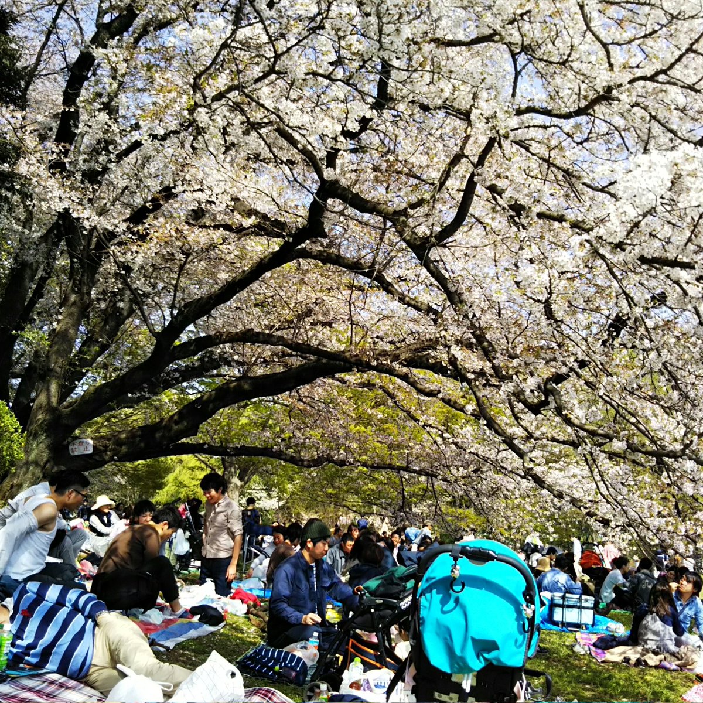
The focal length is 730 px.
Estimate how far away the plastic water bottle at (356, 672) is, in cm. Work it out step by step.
Edge pixels: (357, 657), (354, 689)
Physical span ≈ 21.8 cm
Span in the image = sqrt((357 - 354)^2 + (689 - 657)^2) = 32 px
Depth = focal length * physical span / span in the image = 730 * 21.8 / 32 = 497.3 cm
